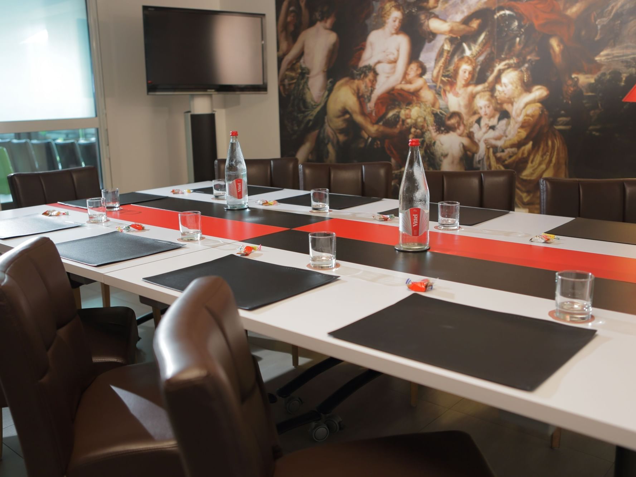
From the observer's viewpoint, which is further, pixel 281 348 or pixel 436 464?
pixel 281 348

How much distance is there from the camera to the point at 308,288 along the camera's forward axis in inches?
55.7

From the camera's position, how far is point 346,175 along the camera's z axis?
10.6 ft

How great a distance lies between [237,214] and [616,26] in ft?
8.83

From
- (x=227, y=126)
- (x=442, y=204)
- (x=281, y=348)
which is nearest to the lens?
(x=442, y=204)

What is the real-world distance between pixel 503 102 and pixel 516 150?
35 centimetres

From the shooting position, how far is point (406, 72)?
447 cm

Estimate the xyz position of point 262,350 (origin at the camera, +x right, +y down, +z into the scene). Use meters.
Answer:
(-0.27, 0.55, 2.86)

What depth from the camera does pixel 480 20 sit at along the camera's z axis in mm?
4039

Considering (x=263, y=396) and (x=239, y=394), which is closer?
(x=239, y=394)

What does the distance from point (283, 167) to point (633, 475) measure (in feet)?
9.07

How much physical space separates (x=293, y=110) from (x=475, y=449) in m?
4.43

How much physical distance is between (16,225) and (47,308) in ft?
3.76

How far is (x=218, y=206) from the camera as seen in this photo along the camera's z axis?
261cm

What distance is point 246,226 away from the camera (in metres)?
2.18

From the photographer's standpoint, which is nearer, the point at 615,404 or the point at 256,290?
the point at 615,404

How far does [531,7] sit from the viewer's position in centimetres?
383

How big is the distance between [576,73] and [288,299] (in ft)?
10.4

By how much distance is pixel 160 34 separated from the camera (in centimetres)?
480

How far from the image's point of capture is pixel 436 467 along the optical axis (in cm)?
115

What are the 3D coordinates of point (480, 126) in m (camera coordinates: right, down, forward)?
(1.16, -0.80, 4.19)

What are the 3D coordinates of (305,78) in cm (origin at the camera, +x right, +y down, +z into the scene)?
(-11, -141, 517)

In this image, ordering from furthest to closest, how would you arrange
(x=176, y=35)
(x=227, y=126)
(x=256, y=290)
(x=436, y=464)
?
1. (x=227, y=126)
2. (x=176, y=35)
3. (x=256, y=290)
4. (x=436, y=464)
